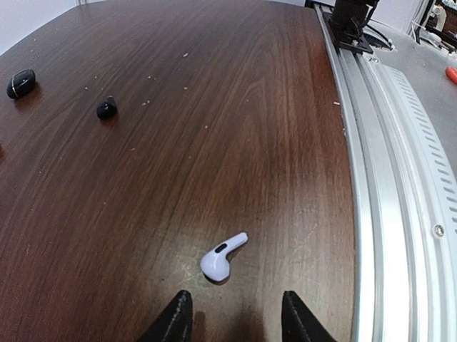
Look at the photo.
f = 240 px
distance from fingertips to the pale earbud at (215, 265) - 1.1 inches
